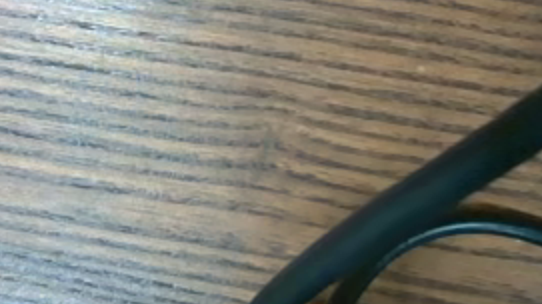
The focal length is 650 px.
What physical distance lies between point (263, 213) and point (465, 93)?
34 millimetres

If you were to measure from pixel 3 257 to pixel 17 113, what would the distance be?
2.4 cm

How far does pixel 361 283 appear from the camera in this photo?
0.095 metres

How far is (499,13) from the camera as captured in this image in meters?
0.086

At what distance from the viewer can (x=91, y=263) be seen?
0.345 ft

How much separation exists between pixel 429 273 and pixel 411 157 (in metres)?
0.018

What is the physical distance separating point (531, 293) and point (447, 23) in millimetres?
41

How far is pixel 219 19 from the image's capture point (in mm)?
93

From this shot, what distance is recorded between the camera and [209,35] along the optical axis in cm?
9.4

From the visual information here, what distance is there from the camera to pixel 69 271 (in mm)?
106

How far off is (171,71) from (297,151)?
22 millimetres

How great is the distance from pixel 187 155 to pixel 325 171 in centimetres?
2.1

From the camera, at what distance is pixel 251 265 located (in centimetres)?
10.0

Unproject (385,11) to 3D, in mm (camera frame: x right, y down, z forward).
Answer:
(16, -20, 89)

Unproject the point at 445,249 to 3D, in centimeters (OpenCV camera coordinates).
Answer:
(2.6, 1.4, 9.4)

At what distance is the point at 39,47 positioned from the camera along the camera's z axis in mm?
99

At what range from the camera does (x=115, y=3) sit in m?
0.096

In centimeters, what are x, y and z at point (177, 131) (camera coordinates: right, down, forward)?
(-1.4, -0.3, 9.8)
